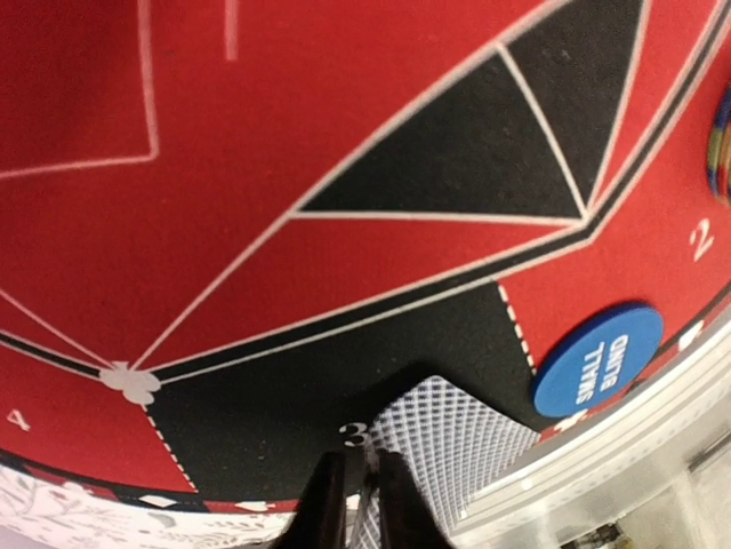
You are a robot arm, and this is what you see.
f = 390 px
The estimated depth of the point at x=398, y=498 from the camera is 2.7 inches.
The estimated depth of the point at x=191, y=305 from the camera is 2.8 inches.
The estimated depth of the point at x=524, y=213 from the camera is 2.7 inches.
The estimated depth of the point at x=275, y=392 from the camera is 3.5 inches.
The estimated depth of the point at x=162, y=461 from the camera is 4.2 inches.
